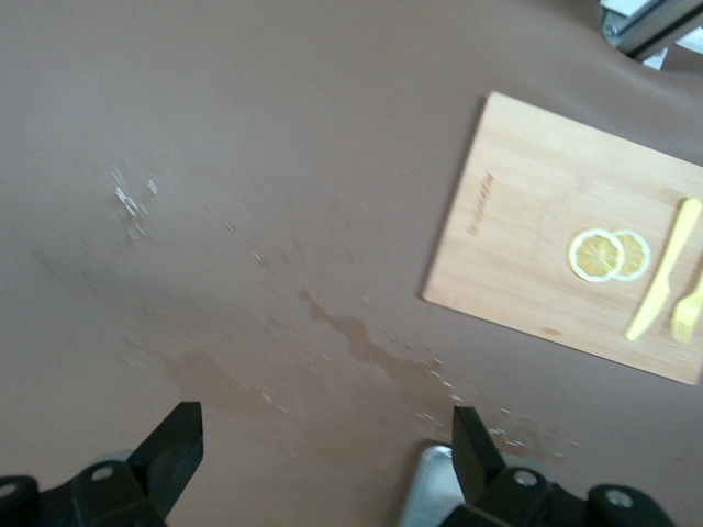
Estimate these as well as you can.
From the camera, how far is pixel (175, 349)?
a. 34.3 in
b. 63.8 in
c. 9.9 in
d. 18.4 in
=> d
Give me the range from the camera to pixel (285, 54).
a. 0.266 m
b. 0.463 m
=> b
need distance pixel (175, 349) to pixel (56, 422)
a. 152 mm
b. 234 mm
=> a
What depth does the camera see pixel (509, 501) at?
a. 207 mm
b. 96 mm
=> b
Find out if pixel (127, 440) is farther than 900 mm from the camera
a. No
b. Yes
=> a
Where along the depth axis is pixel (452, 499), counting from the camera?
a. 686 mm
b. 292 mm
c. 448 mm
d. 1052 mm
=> c
